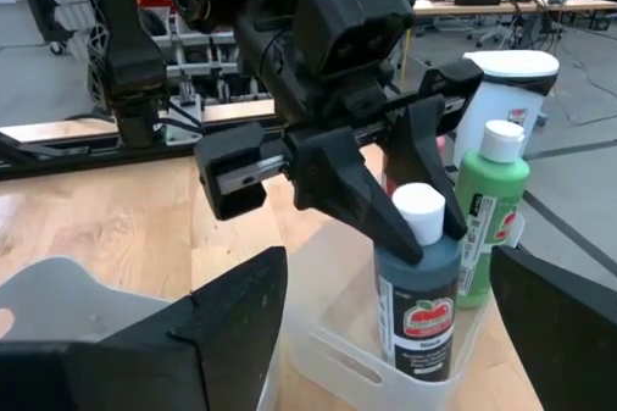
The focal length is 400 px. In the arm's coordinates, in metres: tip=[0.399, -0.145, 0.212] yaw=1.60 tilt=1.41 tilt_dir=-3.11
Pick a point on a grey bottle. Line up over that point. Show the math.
Grey bottle: at (417, 301)
Going straight down, the gripper lands: below the image
Error right in the image ~ 0.026 m
Error up in the image ~ 0.068 m
Image right, in the arm's axes = (cos(yaw), sin(yaw)) = (cos(1.60), sin(1.60)) = (-0.029, 1.000)
Image up, in the arm's axes = (-sin(yaw), cos(yaw)) = (-1.000, -0.029)
Move = error right * image right + error up * image up = 0.026 * (-0.029, 1.000) + 0.068 * (-1.000, -0.029) = (-0.069, 0.024) m
Target = tip + move = (0.399, -0.145) + (-0.069, 0.024) = (0.330, -0.121) m
Length of the move = sqrt((-0.069)**2 + 0.024**2) = 0.073 m
Already lined up (within 0.02 m)? 0.073 >= 0.02, so no
